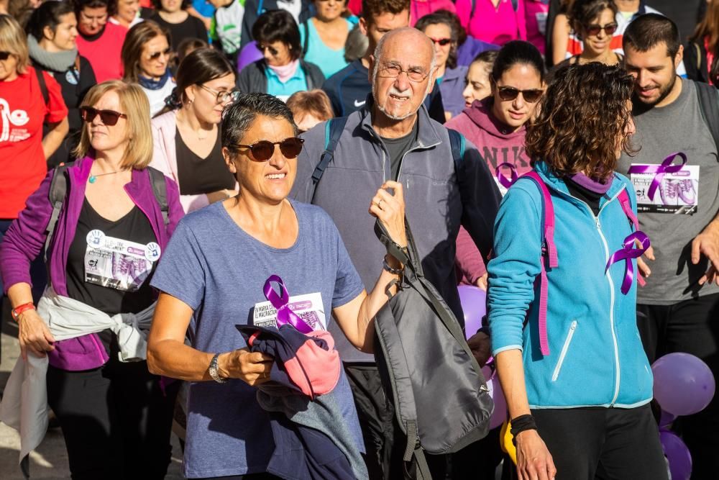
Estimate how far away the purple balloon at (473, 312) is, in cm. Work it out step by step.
Opposite edges: (460, 285), (469, 338)
Actual size ≈ 26.8 cm
Apparent size = √((469 - 460)² + (338 - 285)²) = 54 px
Focal length ≈ 2020 px
Distance from the camera = focal length × actual size / apparent size = 2020 × 26.8 / 54 = 1002.5 cm
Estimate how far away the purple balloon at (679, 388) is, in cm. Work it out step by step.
Opposite edges: (653, 384), (715, 384)
Actual size ≈ 29.0 cm
Apparent size = 715 - 653 = 62 px
Distance from the camera = focal length × actual size / apparent size = 2020 × 29.0 / 62 = 944.8 cm
